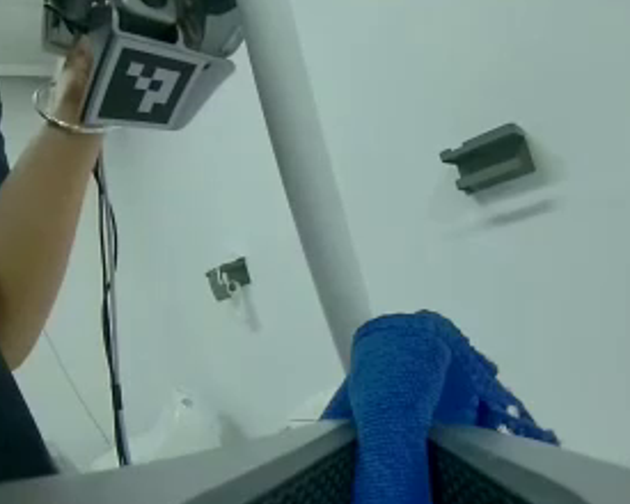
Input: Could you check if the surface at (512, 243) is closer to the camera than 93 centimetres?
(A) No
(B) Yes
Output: B
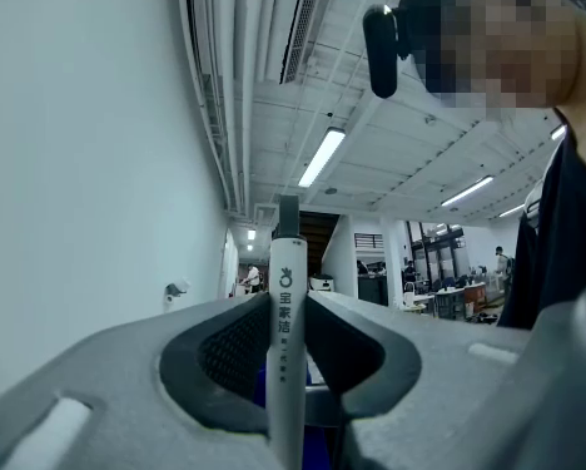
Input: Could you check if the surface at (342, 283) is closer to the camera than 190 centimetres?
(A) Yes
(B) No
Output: B
